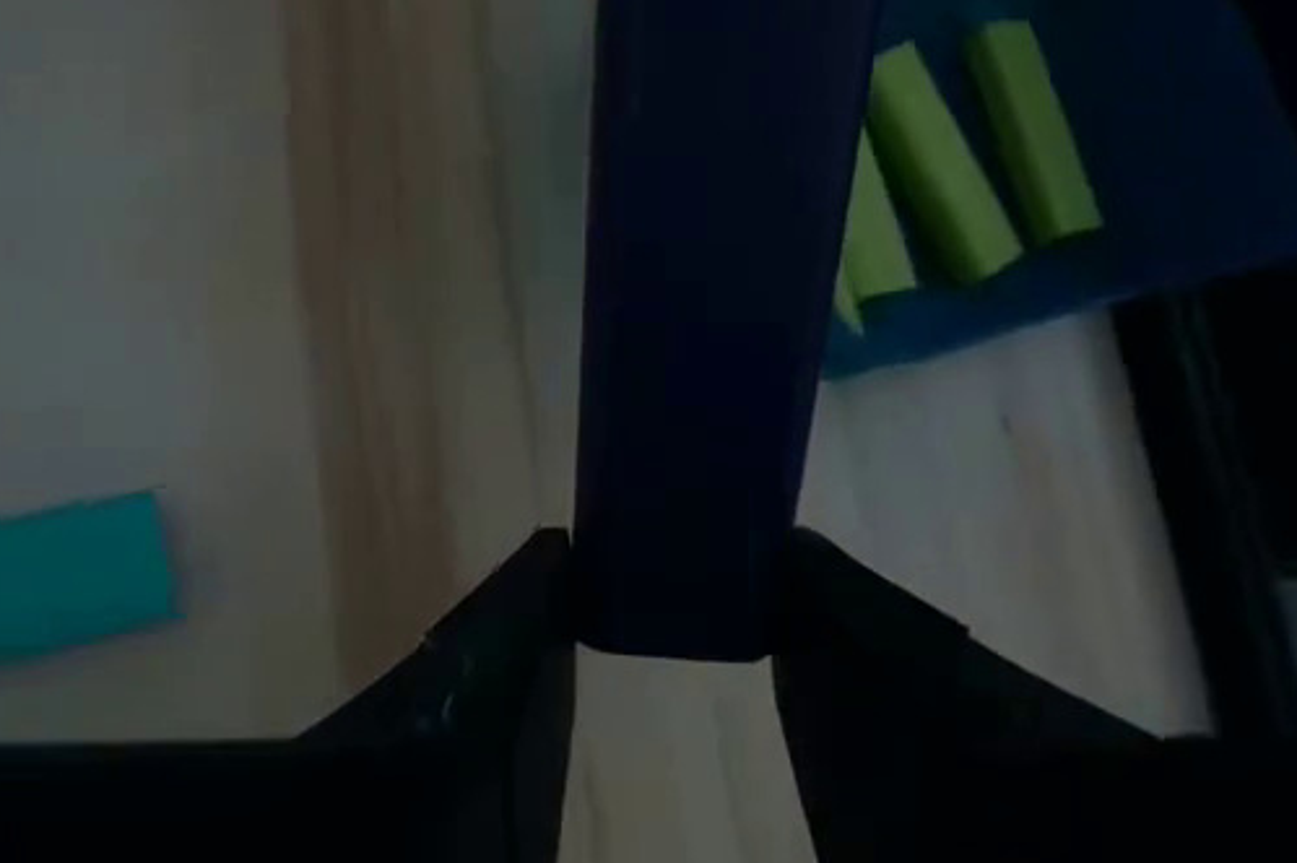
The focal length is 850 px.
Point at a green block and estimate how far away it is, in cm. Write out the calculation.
Pixel: (1007, 55)
Opposite edges: (993, 25), (1069, 236)
Span in pixels = sqrt((1069 - 993)^2 + (236 - 25)^2) = 224 px
Actual span: about 7.4 cm
Depth = focal length * actual span / span in pixels = 850 * 7.4 / 224 = 28.1 cm
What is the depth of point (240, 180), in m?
0.19
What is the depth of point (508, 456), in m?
0.20
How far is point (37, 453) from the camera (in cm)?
16.5
